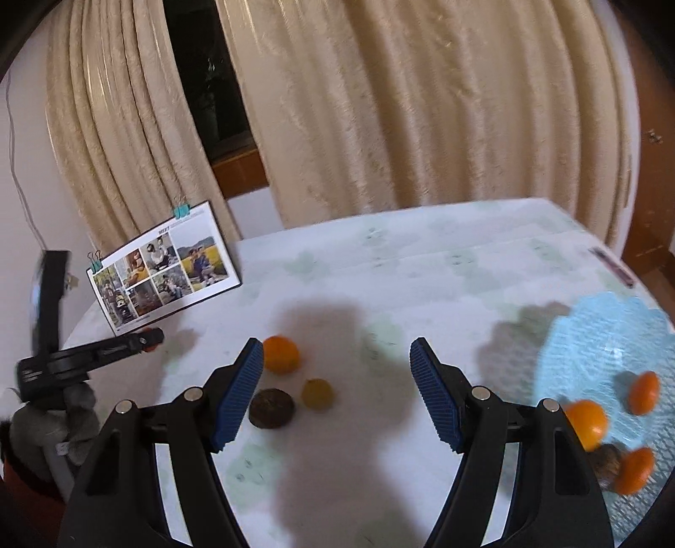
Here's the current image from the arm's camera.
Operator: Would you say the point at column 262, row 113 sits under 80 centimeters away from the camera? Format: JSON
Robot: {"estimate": true}
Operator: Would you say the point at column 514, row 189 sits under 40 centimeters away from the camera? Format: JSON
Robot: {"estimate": false}
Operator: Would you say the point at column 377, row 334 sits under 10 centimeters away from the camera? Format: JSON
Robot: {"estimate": false}
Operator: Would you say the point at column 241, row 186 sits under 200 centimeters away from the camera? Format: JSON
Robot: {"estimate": true}
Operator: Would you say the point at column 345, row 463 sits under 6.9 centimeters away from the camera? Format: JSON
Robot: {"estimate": false}
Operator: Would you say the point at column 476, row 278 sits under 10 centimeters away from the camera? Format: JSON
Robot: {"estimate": false}
